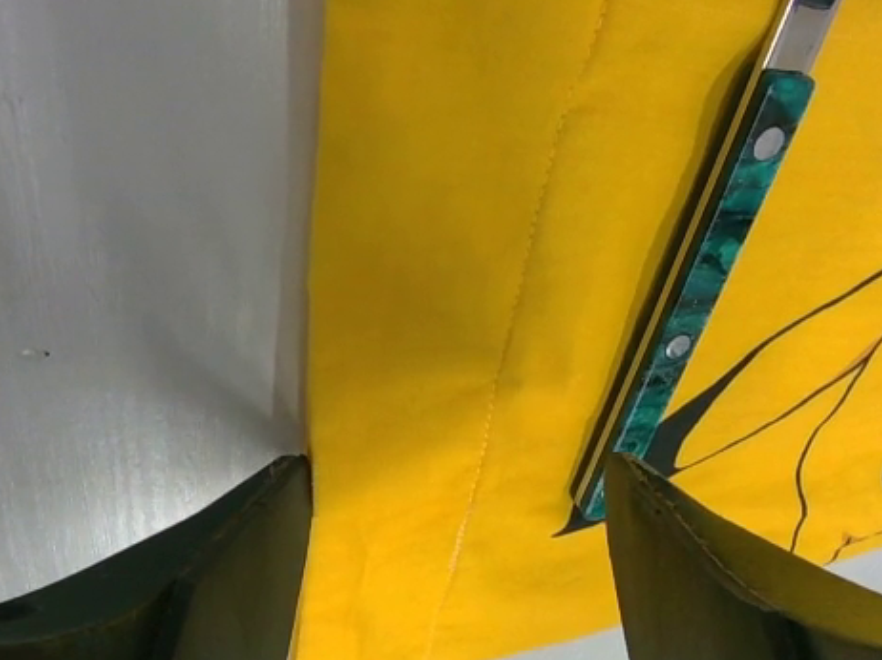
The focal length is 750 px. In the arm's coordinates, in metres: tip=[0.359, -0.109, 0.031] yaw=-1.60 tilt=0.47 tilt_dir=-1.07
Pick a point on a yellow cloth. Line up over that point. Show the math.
Yellow cloth: pixel (527, 71)
Where the gripper would land: (430, 432)
Offset right in the picture ≈ 0.017 m
Offset up in the picture ≈ 0.074 m
Picture right, in the arm's axes = (cos(yaw), sin(yaw)) = (cos(-1.60), sin(-1.60)) = (-0.029, -1.000)
Picture up, in the arm's axes = (-sin(yaw), cos(yaw)) = (1.000, -0.029)
Move = offset right · picture right + offset up · picture up = 0.017 · (-0.029, -1.000) + 0.074 · (1.000, -0.029) = (0.074, -0.019) m
Target = tip + move = (0.359, -0.109) + (0.074, -0.019) = (0.433, -0.128) m
Distance to move = √(0.074² + (-0.019)²) = 0.076 m
Lined up before moving (within 0.02 m)? 0.076 ≥ 0.02, so no
